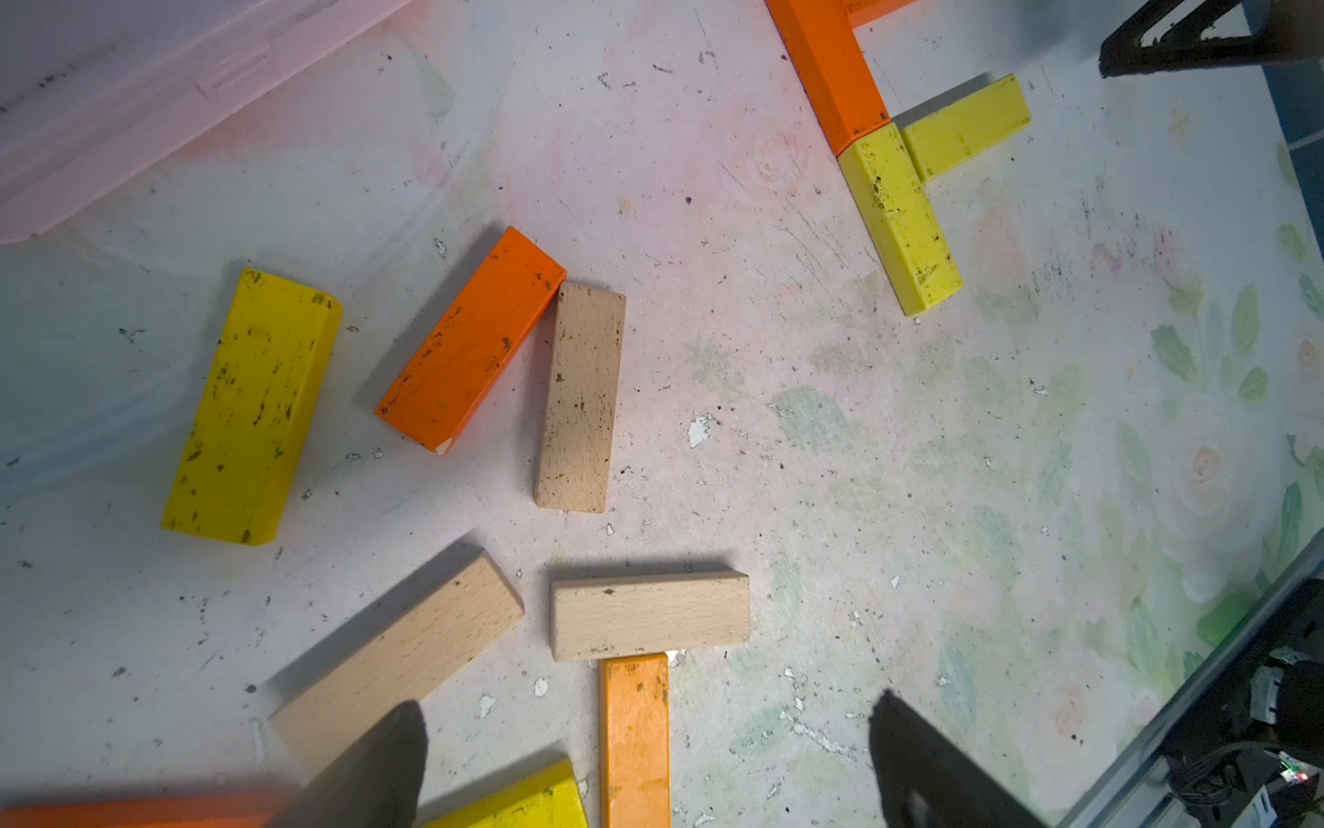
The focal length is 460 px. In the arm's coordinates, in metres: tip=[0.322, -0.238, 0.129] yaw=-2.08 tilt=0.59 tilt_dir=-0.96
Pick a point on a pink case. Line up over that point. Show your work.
Pink case: pixel (143, 94)
Going straight down, the gripper lands at: (578, 586)
Gap right in the image ≈ -0.142 m
Gap up in the image ≈ 0.158 m
Image right, in the arm's axes = (cos(yaw), sin(yaw)) = (cos(-2.08), sin(-2.08)) = (-0.487, -0.873)
Image up, in the arm's axes = (-sin(yaw), cos(yaw)) = (0.873, -0.487)
Move = gap right × image right + gap up × image up = -0.142 × (-0.487, -0.873) + 0.158 × (0.873, -0.487) = (0.207, 0.047) m
Target = tip + move = (0.322, -0.238) + (0.207, 0.047) = (0.529, -0.191) m
Distance to move = √(0.207² + 0.047²) = 0.212 m
Lined up before moving (within 0.02 m)? 0.212 ≥ 0.02, so no
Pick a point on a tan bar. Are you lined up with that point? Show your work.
Tan bar: pixel (649, 615)
Going straight down, the gripper lands at: (578, 586)
Gap right in the image ≈ 0.031 m
Gap up in the image ≈ -0.014 m
Image right, in the arm's axes = (cos(yaw), sin(yaw)) = (cos(-2.08), sin(-2.08)) = (-0.487, -0.873)
Image up, in the arm's axes = (-sin(yaw), cos(yaw)) = (0.873, -0.487)
Move = gap right × image right + gap up × image up = 0.031 × (-0.487, -0.873) + (-0.014) × (0.873, -0.487) = (-0.027, -0.020) m
Target = tip + move = (0.322, -0.238) + (-0.027, -0.020) = (0.295, -0.258) m
Distance to move = √((-0.027)² + (-0.020)²) = 0.034 m
Lined up (within 0.02 m)? 0.034 ≥ 0.02, so no
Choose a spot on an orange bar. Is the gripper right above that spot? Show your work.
Orange bar: pixel (636, 740)
Going straight down, the gripper lands at: (578, 586)
Gap right in the image ≈ 0.025 m
Gap up in the image ≈ -0.063 m
Image right, in the arm's axes = (cos(yaw), sin(yaw)) = (cos(-2.08), sin(-2.08)) = (-0.487, -0.873)
Image up, in the arm's axes = (-sin(yaw), cos(yaw)) = (0.873, -0.487)
Move = gap right × image right + gap up × image up = 0.025 × (-0.487, -0.873) + (-0.063) × (0.873, -0.487) = (-0.067, 0.009) m
Target = tip + move = (0.322, -0.238) + (-0.067, 0.009) = (0.255, -0.229) m
Distance to move = √((-0.067)² + 0.009²) = 0.068 m
Lined up (within 0.02 m)? 0.068 ≥ 0.02, so no
